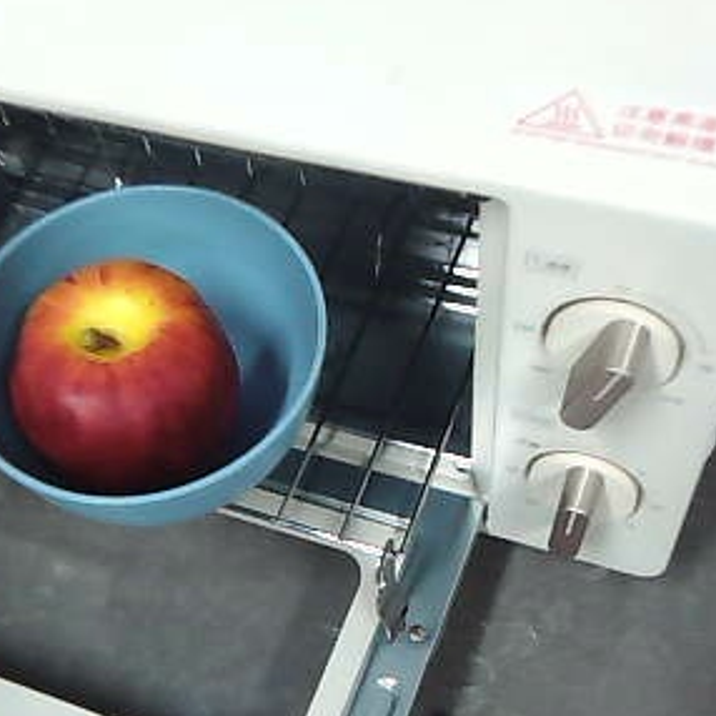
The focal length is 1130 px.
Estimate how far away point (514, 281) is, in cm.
30.0
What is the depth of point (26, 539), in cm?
47.9
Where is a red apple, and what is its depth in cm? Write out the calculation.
Location: (121, 374)
Edges: (14, 410), (228, 345)
Span in the image = √((228 − 14)² + (410 − 345)²) = 224 px
True span ≈ 6.8 cm
Depth = focal length × true span / span in the image = 1130 × 6.8 / 224 = 34.3 cm
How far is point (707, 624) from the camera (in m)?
0.422
